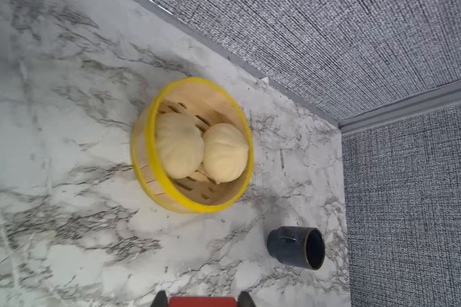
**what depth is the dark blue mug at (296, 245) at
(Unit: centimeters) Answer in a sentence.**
Along the camera's viewing axis, the dark blue mug at (296, 245) is 35.2 cm out.

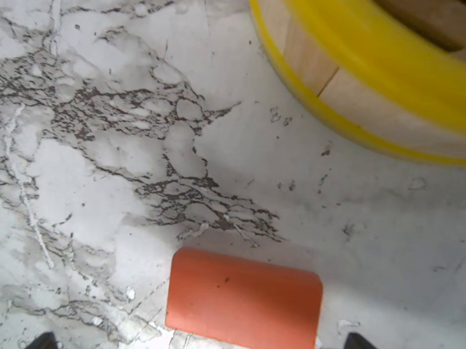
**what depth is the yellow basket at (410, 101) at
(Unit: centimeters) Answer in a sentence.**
Along the camera's viewing axis, the yellow basket at (410, 101) is 6.3 cm out.

